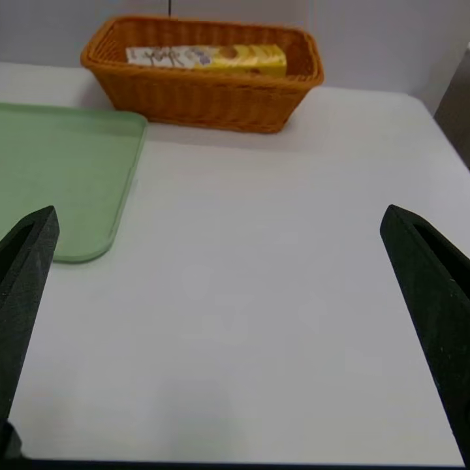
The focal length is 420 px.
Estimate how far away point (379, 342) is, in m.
0.331
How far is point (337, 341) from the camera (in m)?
0.330
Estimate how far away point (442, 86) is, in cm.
66.2
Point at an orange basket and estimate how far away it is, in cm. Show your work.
Pixel: (246, 103)
Opposite edges: (82, 64), (319, 83)
Size in the image = √((319 − 82)² + (83 − 64)²) = 238 px
Physical size ≈ 27.3 cm
Depth = focal length × physical size ÷ size in the image = 420 × 27.3 ÷ 238 = 48.2 cm
